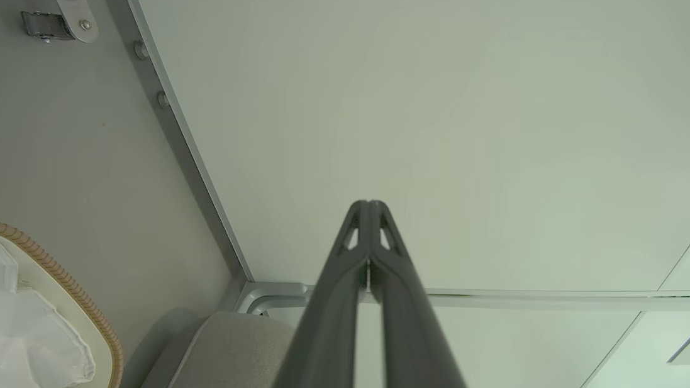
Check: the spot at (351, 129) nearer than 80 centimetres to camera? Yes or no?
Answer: Yes.
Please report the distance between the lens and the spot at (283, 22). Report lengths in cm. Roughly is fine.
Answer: Around 50 centimetres.
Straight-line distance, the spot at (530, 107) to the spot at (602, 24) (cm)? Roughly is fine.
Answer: Around 15 centimetres.
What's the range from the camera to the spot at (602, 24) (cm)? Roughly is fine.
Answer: Around 42 centimetres.
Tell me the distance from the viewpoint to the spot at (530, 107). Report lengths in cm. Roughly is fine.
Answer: Around 51 centimetres.
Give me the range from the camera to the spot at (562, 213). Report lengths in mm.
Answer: Around 623 millimetres.
